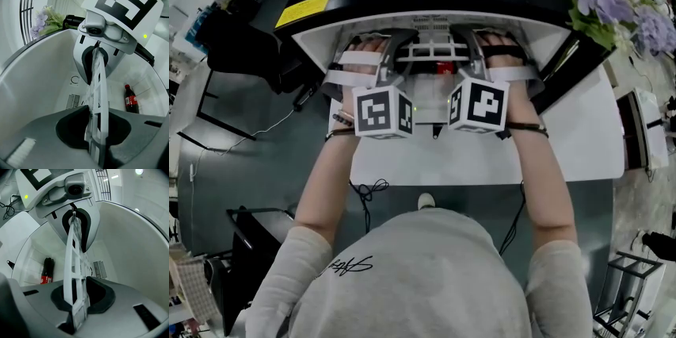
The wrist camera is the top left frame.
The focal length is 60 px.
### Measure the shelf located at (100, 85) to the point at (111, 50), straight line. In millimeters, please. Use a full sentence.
The 3D distance between the shelf located at (100, 85) and the point at (111, 50) comes to 65 millimeters.

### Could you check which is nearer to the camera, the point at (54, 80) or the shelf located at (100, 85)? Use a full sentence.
Weighing the point at (54, 80) against the shelf located at (100, 85) for camera distance, the nearer is the shelf located at (100, 85).

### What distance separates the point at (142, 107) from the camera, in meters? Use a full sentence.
The point at (142, 107) sits 0.190 meters from the camera.

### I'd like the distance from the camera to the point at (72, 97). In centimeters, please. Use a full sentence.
The point at (72, 97) is at a depth of 25.1 centimeters.

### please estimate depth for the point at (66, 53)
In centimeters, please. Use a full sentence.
The z-distance from the camera to the point at (66, 53) is 18.9 centimeters.

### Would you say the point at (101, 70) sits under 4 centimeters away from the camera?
No.

